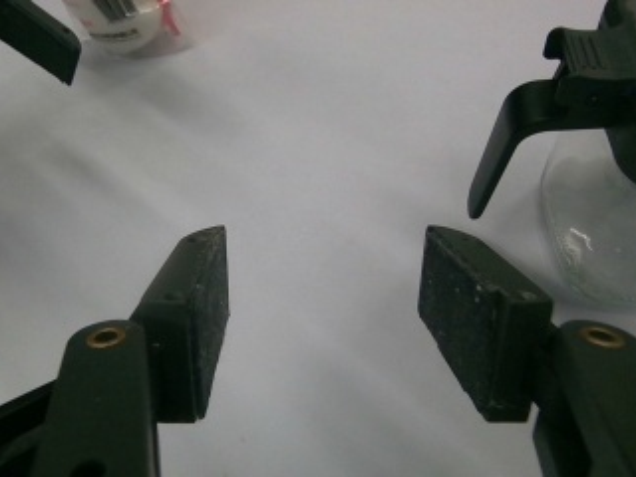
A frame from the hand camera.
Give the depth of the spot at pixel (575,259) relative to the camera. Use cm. 18.3 centimetres
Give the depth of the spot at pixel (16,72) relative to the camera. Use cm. 36.5 centimetres
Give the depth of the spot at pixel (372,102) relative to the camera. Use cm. 25.9 centimetres
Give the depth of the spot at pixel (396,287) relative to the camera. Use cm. 19.0 centimetres
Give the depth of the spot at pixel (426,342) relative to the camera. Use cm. 17.4 centimetres
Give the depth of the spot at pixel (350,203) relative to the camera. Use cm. 22.0 centimetres
